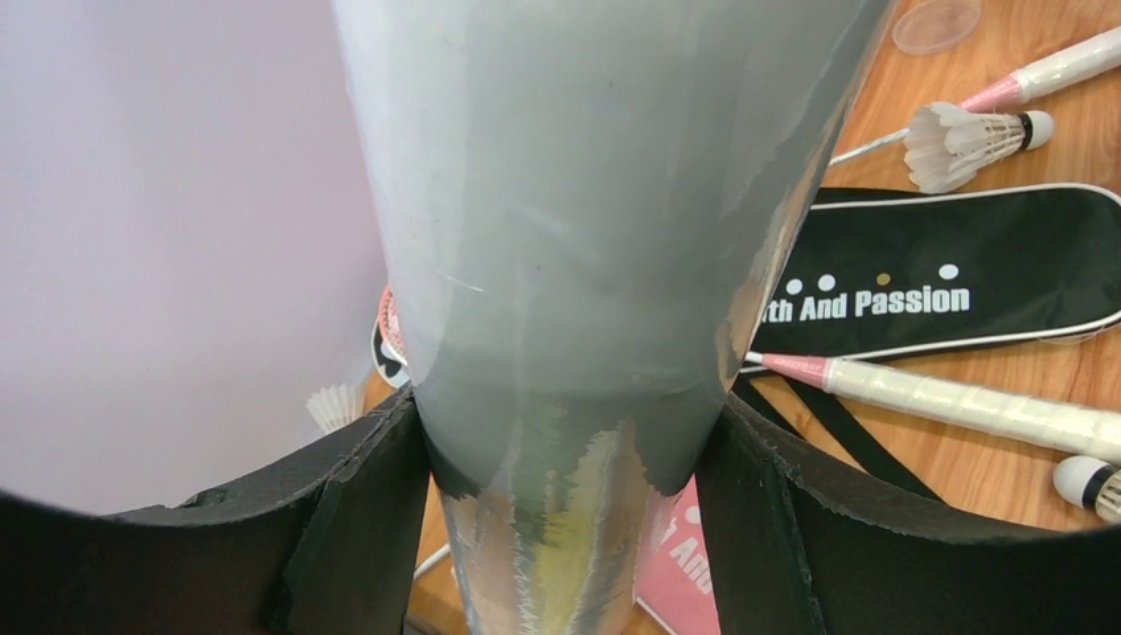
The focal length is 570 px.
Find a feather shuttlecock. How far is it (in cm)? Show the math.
Location: (336, 402)
Edge pixels: (313, 417), (361, 393)
Size in pixels = √((361 − 313)² + (417 − 393)²) = 54 px
Real size ≈ 5.7 cm
Distance = focal length × real size / size in pixels = 570 × 5.7 / 54 = 60.2 cm
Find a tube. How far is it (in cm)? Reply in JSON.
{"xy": [596, 132], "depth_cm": 5.8}
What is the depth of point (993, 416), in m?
0.32
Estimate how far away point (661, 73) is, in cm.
5.4
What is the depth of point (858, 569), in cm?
6.4
